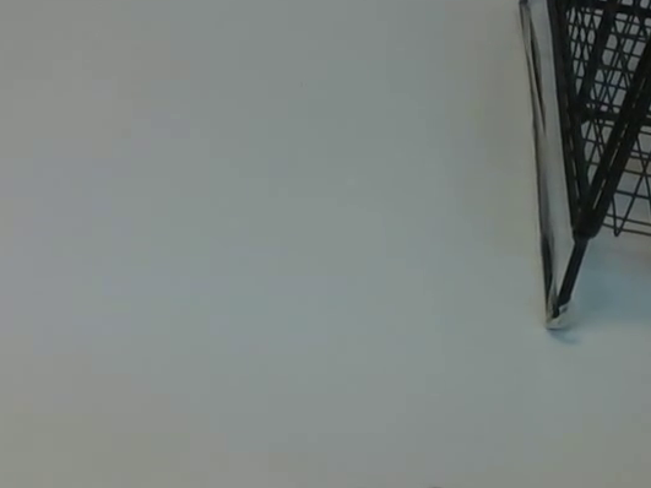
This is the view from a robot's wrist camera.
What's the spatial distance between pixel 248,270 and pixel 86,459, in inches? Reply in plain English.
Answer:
I'd say 3.5 inches.
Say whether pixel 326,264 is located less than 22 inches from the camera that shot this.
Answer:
Yes
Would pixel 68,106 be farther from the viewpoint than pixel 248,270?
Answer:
Yes
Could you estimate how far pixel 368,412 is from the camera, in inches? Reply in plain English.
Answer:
Approximately 12.3 inches.
